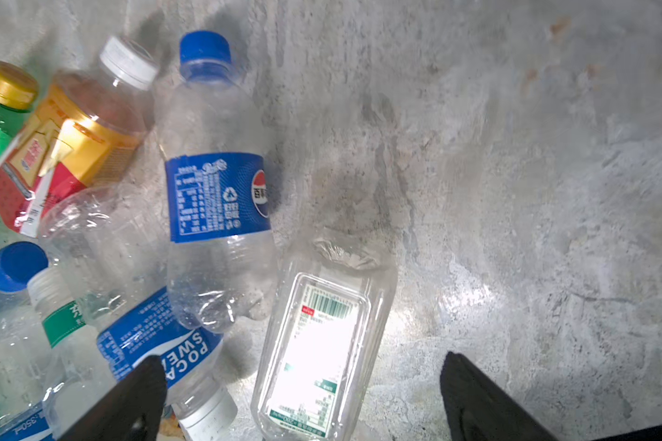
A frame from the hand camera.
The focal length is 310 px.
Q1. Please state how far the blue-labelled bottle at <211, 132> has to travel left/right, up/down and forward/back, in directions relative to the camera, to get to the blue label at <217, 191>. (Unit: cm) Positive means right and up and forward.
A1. (+0.5, -3.0, -0.5)

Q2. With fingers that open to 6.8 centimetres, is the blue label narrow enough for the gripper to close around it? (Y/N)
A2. Y.

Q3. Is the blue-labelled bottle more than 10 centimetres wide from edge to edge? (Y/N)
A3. N.

